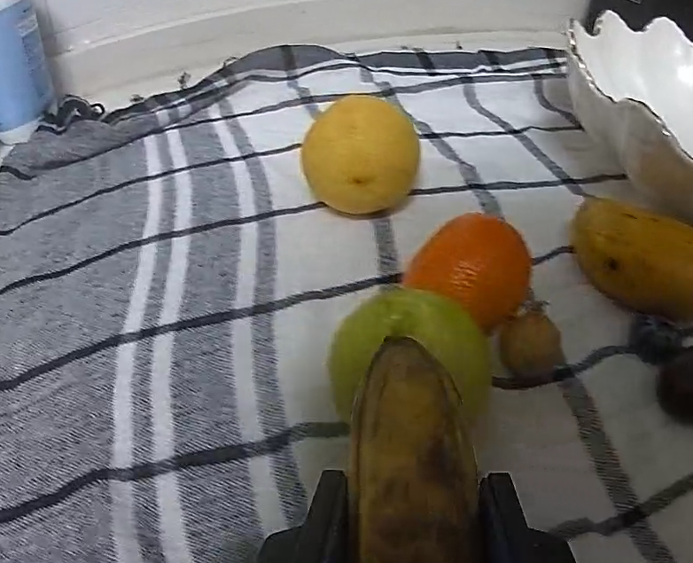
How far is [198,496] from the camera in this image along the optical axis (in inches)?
6.20

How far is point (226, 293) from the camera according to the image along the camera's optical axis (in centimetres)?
22.6

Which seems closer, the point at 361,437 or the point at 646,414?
the point at 361,437

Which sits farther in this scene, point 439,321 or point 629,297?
point 629,297

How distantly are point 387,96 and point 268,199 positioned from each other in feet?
0.444

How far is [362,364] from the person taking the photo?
14.6cm

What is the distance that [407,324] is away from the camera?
14.9 cm

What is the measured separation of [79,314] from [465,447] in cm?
18.6

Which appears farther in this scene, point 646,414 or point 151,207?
point 151,207

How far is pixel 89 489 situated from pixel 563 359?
0.574ft

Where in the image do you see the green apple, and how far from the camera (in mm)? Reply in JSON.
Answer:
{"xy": [356, 341], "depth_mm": 151}

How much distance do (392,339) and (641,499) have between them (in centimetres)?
10.3

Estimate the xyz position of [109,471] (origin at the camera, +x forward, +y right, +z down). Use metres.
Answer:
(0.164, -0.082, 0.061)

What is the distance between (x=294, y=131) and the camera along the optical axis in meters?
0.330

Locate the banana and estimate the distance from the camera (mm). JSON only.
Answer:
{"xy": [416, 545], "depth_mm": 89}

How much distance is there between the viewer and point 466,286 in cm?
17.4

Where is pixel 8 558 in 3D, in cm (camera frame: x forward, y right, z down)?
(14.0, -11.7, 8.6)

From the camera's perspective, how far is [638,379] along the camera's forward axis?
18.1cm

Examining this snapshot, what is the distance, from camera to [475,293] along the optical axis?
173mm
